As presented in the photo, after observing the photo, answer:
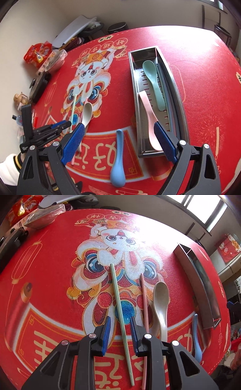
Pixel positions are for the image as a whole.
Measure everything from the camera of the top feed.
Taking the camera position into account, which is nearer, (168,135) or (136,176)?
(168,135)

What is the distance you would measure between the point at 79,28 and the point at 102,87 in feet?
3.038

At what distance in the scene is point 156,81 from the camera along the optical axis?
0.228m

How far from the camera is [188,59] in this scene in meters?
0.233

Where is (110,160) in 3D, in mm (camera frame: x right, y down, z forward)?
(-22, 148, 187)

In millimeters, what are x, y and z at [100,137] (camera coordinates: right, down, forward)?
(-51, 102, 223)

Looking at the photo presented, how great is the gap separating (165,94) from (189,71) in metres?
0.120

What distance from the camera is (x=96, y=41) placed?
497mm

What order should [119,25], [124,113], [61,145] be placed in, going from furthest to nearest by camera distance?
1. [119,25]
2. [124,113]
3. [61,145]

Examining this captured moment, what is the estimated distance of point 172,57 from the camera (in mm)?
259

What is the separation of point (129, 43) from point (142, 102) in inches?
11.49

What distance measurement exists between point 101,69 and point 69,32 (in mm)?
872

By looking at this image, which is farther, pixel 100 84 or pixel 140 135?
pixel 100 84

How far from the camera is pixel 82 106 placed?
0.290m

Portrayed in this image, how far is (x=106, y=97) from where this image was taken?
10.78 inches

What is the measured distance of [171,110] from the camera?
0.190 meters

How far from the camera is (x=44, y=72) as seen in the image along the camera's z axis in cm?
51.2

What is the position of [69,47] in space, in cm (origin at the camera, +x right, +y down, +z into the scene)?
(-47.8, -47.4, 71.5)

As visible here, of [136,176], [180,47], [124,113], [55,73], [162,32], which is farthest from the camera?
[55,73]

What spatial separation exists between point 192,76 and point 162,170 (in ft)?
0.821

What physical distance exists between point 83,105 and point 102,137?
0.415ft

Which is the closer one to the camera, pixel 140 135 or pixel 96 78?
pixel 140 135

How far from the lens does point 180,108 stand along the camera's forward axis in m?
0.153
